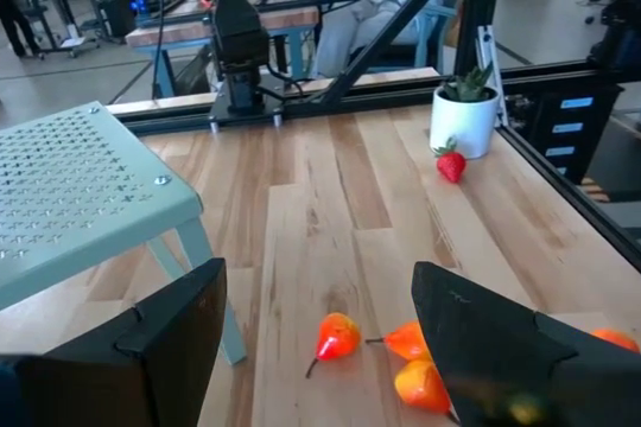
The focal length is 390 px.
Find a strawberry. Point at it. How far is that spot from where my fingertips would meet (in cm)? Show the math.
Where the fingertips would meet: at (319, 283), depth ≈ 11.0 cm
Strawberry: at (451, 161), depth ≈ 43.9 cm
Ahead = object depth - fingertip depth = 43.9 - 11.0 = 32.9 cm
Right of the fingertips ≈ 18.2 cm
Down from the fingertips ≈ -8.2 cm
Distance = √(ahead² + right² + down²) = √(32.9² + 18.2² + (-8.2)²) = 38.5 cm
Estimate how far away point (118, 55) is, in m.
4.92
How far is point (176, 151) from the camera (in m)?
0.61
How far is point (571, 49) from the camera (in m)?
2.84
